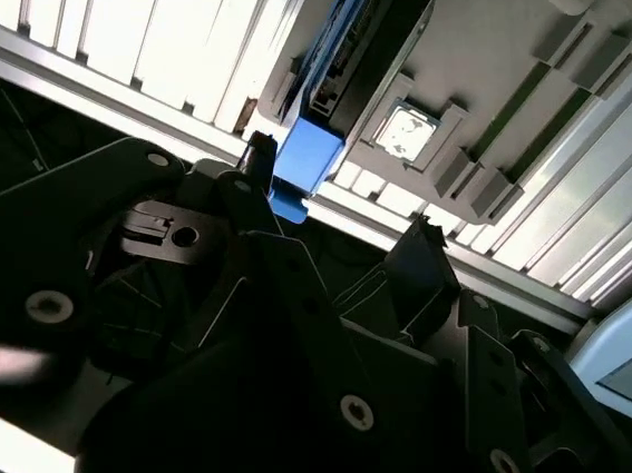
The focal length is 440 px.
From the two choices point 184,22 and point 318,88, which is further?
point 184,22

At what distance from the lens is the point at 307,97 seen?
16.9 cm

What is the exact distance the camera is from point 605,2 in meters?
0.28

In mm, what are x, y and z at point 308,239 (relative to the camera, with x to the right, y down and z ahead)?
(-25, 10, 1371)

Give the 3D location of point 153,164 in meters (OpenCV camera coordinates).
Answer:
(-0.037, -0.016, 0.098)

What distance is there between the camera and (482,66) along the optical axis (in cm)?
29.6

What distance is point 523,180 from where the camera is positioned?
338mm

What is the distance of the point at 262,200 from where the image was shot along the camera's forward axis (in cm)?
11.0

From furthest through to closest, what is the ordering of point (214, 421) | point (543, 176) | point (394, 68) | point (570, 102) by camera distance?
point (543, 176) → point (570, 102) → point (394, 68) → point (214, 421)

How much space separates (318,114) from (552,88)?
0.22 metres

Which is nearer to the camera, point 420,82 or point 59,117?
point 420,82

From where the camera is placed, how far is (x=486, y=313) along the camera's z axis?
0.12 m

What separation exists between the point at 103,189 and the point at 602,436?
0.11 metres

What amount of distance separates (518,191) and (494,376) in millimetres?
267

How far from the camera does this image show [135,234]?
9.5cm

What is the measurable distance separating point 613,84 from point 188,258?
30.3 centimetres

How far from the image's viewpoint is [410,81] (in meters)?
0.29

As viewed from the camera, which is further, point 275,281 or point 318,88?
point 318,88

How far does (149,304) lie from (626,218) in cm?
136.8

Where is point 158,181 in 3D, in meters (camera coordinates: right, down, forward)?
(-0.034, -0.012, 0.095)

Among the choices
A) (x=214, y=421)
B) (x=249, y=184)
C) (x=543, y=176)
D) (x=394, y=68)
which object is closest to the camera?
(x=214, y=421)

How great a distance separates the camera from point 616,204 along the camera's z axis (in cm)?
36.2

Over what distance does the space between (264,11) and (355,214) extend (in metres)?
0.17
